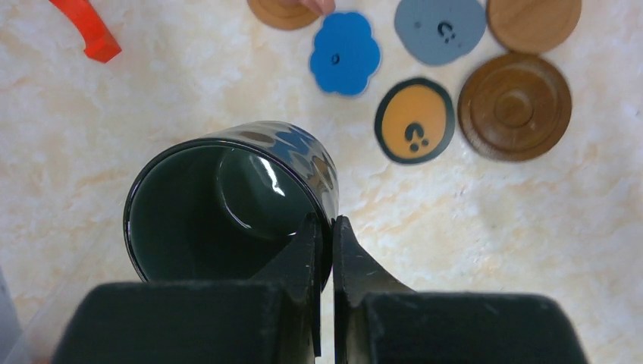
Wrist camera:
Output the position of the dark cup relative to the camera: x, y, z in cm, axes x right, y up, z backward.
(-6.1, -0.8, -19.3)
